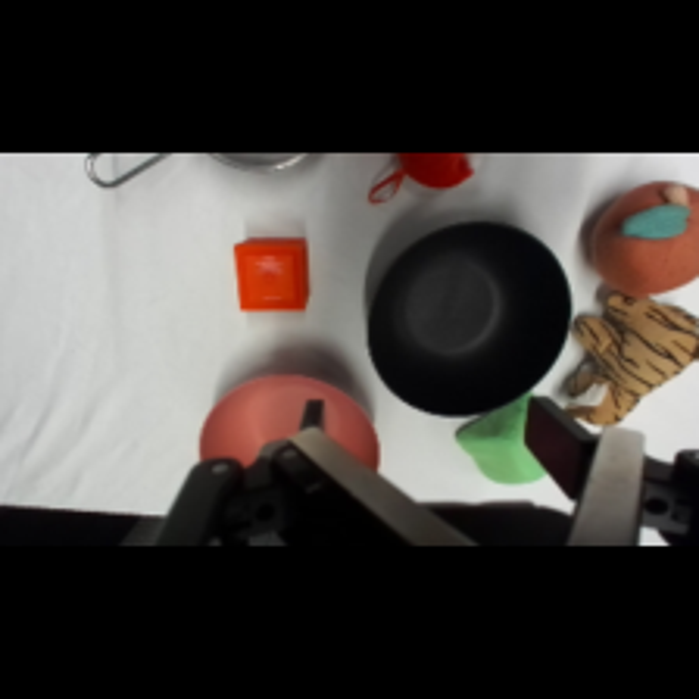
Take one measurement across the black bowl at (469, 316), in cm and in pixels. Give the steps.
Actual span ≈ 17.4 cm
Opposite edges: (369, 319), (569, 319)
Span in pixels = 569 - 369 = 200 px
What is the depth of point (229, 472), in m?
0.10
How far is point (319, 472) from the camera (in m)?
0.09
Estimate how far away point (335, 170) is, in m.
0.34
